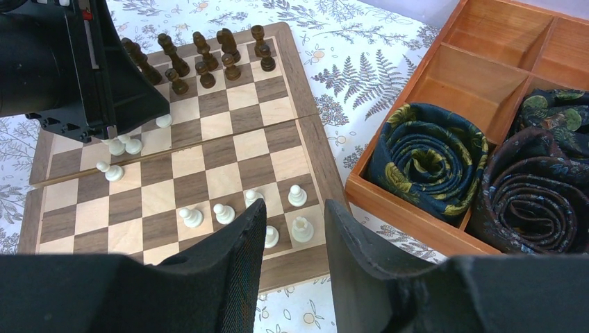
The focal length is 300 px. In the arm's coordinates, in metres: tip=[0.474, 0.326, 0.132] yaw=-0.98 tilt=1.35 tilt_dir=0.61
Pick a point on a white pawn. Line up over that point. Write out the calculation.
White pawn: at (113, 171)
Spot straight below the gripper: (309, 250)
Offset right in the image ~ -0.180 m
Offset up in the image ~ 0.073 m
Image right, in the arm's axes = (cos(yaw), sin(yaw)) = (cos(-0.98), sin(-0.98)) = (0.557, -0.830)
Image up, in the arm's axes = (-sin(yaw), cos(yaw)) = (0.830, 0.557)
Move = offset right * image right + offset up * image up = -0.180 * (0.557, -0.830) + 0.073 * (0.830, 0.557) = (-0.040, 0.190) m
Goal = tip + move = (0.474, 0.326) + (-0.040, 0.190) = (0.434, 0.516) m
Distance to move = sqrt((-0.040)**2 + 0.190**2) = 0.194 m
Lined up to begin with (within 0.02 m)? 0.194 >= 0.02, so no
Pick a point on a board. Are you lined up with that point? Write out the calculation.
Board: at (258, 100)
Spot straight below the gripper: (309, 250)
Offset right in the image ~ -0.048 m
Offset up in the image ~ 0.150 m
Image right, in the arm's axes = (cos(yaw), sin(yaw)) = (cos(-0.98), sin(-0.98)) = (0.557, -0.830)
Image up, in the arm's axes = (-sin(yaw), cos(yaw)) = (0.830, 0.557)
Move = offset right * image right + offset up * image up = -0.048 * (0.557, -0.830) + 0.150 * (0.830, 0.557) = (0.098, 0.123) m
Goal = tip + move = (0.474, 0.326) + (0.098, 0.123) = (0.572, 0.449) m
Distance to move = sqrt(0.098**2 + 0.123**2) = 0.157 m
Lined up (within 0.02 m)? 0.157 >= 0.02, so no
